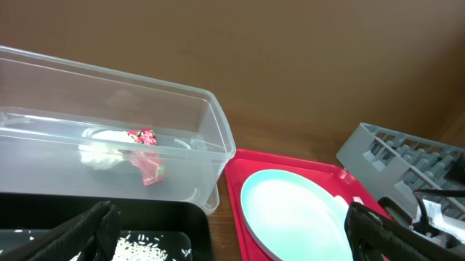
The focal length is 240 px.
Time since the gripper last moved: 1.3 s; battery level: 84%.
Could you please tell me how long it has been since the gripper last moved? It has been 1.3 seconds since the gripper last moved.
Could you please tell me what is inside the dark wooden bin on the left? The clear bin on the left isn't dark wood but see-through plastic, and it holds a few small items, including something red and pink.
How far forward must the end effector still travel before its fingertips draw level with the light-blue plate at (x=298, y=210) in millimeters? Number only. 207
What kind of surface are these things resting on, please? They appear to be resting on a brown surface.
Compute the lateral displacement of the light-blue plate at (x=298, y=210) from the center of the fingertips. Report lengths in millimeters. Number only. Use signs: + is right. 103
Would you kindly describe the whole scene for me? Several containers sit close together against a plain brown background, including a clear bin, a black tray and a red tray with a pale round item in it. A grey rack-like object with slots stands on the right. Dark gripper fingers show at the bottom corners.
